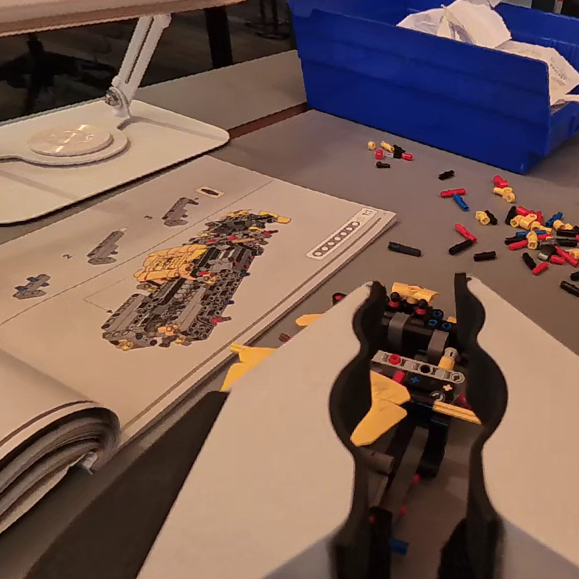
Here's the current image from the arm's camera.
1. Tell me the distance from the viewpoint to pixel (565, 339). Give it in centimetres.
29.6cm
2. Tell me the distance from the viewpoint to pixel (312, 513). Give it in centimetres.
7.2cm
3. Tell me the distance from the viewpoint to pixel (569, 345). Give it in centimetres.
29.1cm
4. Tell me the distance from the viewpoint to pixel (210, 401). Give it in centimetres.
9.7cm
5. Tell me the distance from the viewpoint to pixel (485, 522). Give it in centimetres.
6.7cm
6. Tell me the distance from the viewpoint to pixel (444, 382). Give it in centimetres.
24.3cm
